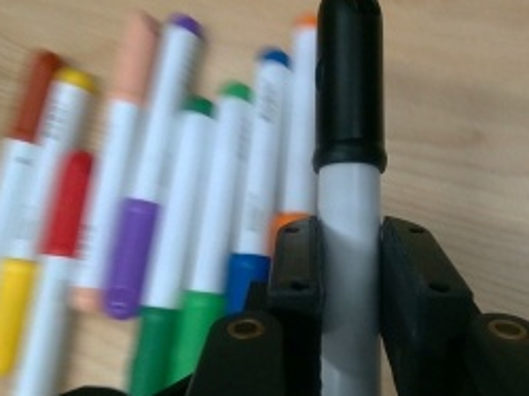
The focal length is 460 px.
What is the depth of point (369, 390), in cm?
9.4
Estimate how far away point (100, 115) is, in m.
0.21
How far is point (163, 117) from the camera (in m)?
0.19
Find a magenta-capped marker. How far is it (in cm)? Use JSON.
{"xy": [125, 278], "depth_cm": 17.8}
